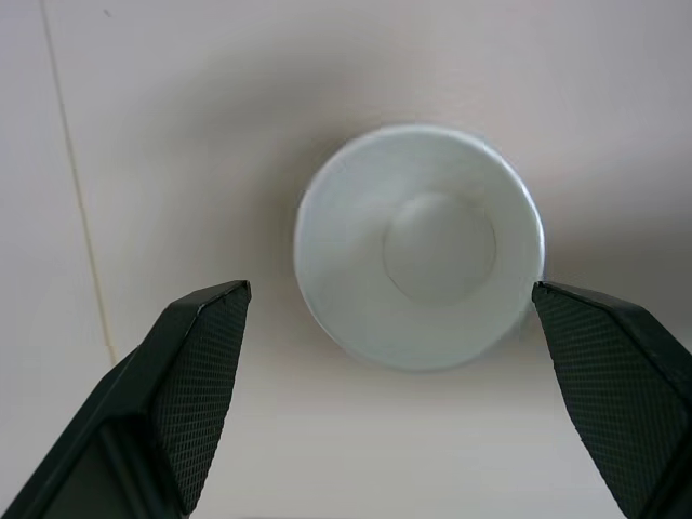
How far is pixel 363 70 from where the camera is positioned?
0.215m

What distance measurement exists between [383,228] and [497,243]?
52 millimetres

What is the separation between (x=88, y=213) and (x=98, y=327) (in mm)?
78

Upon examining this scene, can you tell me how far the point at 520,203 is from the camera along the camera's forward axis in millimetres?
125

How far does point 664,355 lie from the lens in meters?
0.065

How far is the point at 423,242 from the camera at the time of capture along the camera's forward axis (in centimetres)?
20.4

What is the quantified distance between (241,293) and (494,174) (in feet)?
0.268

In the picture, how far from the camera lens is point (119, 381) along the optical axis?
62 mm

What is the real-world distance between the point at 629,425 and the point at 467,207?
13.7 centimetres

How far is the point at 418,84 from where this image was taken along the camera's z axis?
0.208 m

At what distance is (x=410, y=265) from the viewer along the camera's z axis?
0.205m

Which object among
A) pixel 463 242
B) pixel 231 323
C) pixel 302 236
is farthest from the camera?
pixel 463 242

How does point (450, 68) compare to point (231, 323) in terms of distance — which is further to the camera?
point (450, 68)

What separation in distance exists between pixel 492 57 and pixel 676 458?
187mm

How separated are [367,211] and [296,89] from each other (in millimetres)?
92

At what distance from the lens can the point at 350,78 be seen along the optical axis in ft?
0.710

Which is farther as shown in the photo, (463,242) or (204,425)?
(463,242)

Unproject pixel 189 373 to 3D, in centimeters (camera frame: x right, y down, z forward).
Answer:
(-2.6, 1.8, 6.9)

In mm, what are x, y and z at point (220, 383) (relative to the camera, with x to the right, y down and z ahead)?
(-25, 24, 84)

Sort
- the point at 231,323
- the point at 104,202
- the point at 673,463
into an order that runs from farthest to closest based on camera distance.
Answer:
the point at 104,202
the point at 231,323
the point at 673,463

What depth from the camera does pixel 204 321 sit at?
0.248 feet

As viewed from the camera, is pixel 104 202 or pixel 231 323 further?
pixel 104 202

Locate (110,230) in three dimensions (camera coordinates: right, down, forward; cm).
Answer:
(-15.6, -2.0, 28.0)
